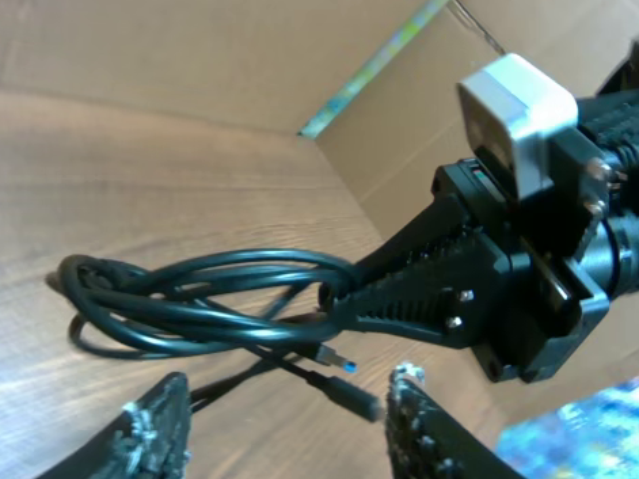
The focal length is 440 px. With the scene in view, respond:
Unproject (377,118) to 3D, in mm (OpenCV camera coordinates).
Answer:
(139, -291, 1073)

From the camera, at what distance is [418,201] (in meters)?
1.036

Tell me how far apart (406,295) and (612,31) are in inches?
34.58

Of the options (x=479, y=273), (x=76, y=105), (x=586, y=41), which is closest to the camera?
(x=479, y=273)

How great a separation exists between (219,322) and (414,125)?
0.946 m

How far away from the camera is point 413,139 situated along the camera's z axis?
3.380 ft

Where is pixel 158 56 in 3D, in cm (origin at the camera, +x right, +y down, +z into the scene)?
(-24.7, -28.0, 65.9)

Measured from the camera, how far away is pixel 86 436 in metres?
0.383

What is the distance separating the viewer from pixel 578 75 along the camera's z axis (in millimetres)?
848

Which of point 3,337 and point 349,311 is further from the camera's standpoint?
point 3,337

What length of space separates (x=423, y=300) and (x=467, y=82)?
97 millimetres

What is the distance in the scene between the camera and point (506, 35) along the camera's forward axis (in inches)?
35.63

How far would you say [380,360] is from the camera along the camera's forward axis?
0.773m

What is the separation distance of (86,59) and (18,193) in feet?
0.748

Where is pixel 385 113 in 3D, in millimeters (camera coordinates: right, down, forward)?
(157, -300, 1061)

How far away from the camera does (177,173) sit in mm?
694

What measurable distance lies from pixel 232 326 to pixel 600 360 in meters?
0.939

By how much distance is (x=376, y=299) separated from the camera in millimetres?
202

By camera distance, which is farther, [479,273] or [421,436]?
[479,273]

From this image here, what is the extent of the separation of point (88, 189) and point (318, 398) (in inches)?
16.35

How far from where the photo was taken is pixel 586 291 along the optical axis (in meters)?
0.178

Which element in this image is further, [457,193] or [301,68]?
[301,68]

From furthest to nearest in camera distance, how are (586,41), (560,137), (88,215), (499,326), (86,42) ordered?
1. (586,41)
2. (86,42)
3. (88,215)
4. (499,326)
5. (560,137)
